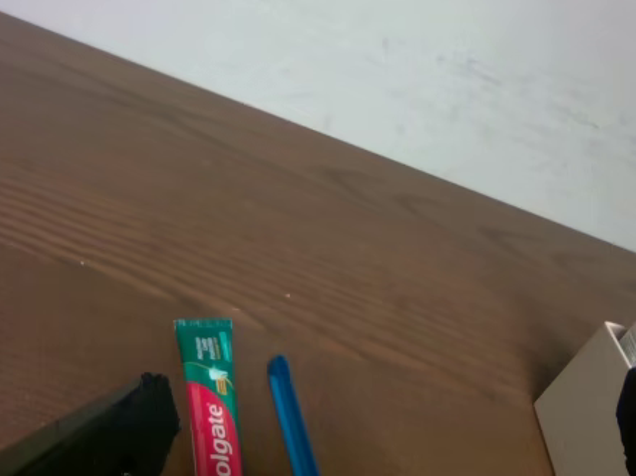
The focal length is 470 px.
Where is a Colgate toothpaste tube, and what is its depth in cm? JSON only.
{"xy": [204, 335], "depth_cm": 28.3}
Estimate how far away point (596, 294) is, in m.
0.532
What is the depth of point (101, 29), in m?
0.560
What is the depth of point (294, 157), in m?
0.528
